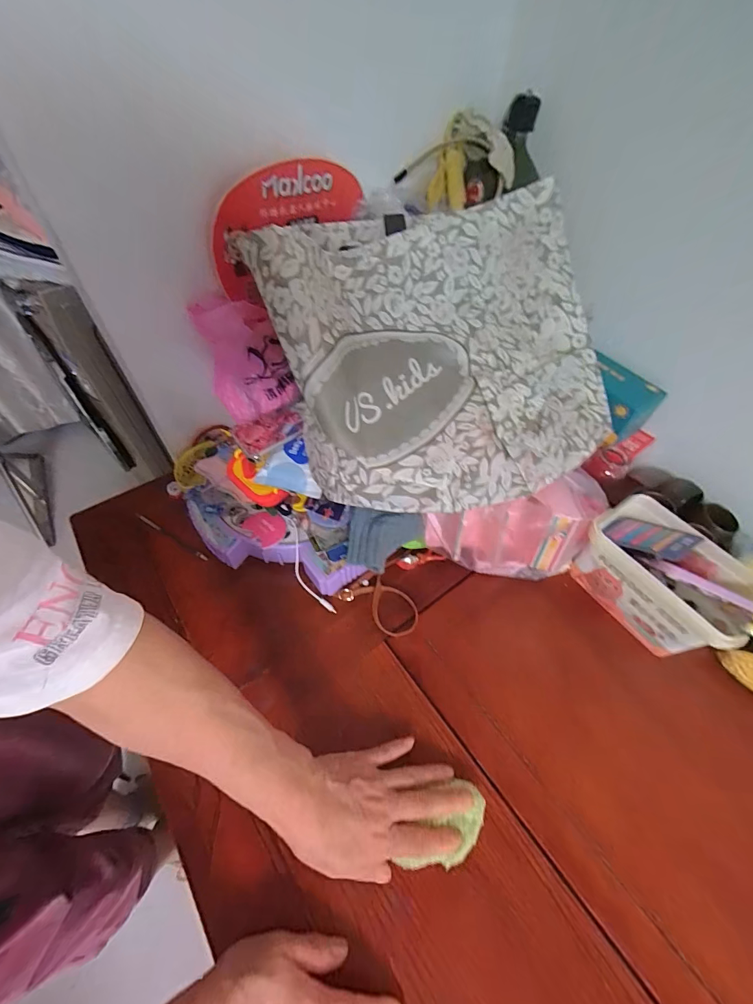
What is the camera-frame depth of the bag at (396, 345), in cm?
38.9
